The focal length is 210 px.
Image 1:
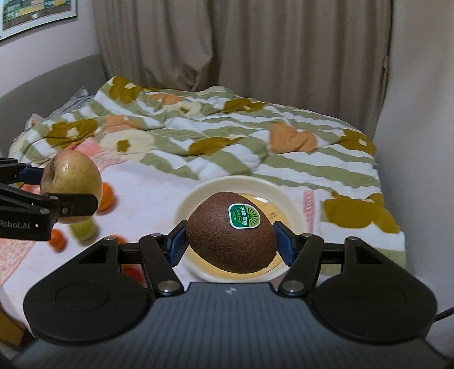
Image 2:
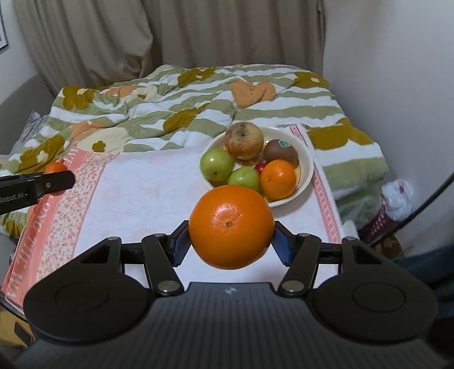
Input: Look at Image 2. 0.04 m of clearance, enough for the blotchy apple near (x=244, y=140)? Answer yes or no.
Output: No.
